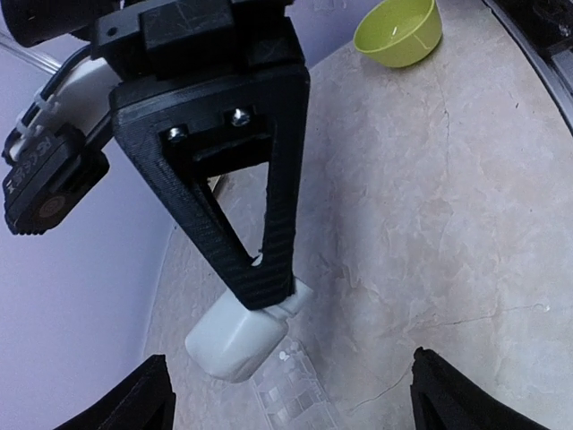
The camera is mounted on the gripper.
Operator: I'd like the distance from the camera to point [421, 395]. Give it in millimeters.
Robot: 84 millimeters
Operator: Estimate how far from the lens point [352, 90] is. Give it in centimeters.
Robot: 38.4 centimeters
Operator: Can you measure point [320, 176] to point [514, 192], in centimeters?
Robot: 21.7 centimeters
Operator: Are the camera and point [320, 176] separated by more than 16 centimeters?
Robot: yes
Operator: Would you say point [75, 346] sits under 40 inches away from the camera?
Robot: yes
